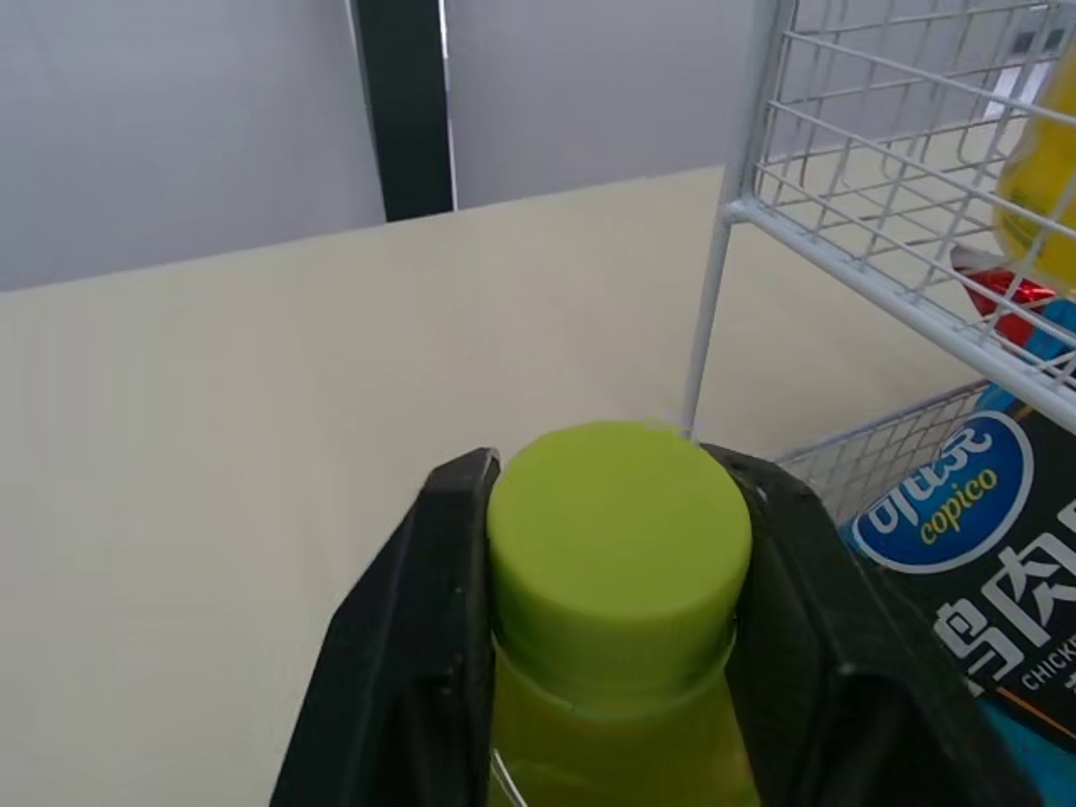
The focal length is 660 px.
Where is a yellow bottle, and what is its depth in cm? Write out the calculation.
Location: (622, 528)
Opposite edges: (495, 618), (730, 613)
Apparent size = √((730 − 495)² + (618 − 613)²) = 235 px
Physical size ≈ 2.6 cm
Depth = focal length × physical size / apparent size = 660 × 2.6 / 235 = 7.3 cm
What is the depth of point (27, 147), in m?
0.48
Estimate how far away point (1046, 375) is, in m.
0.10
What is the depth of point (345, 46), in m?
0.53
